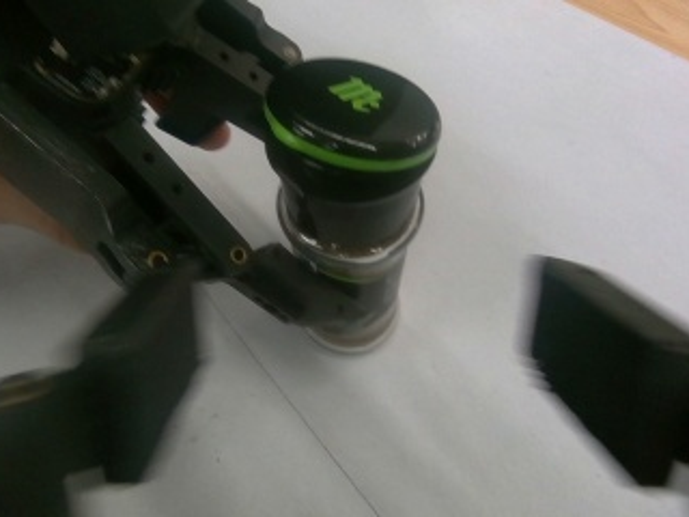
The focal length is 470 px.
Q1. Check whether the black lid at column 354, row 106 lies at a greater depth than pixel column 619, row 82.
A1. Nope.

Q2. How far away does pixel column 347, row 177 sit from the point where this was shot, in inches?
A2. Estimated at 4.0 inches.

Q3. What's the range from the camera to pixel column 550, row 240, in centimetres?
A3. 21.9 centimetres, roughly.

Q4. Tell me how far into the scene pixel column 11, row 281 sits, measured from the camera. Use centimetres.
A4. That's 20.6 centimetres.

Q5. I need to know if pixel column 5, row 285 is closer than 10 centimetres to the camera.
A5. Nope.

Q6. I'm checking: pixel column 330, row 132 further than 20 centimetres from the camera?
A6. Nope.

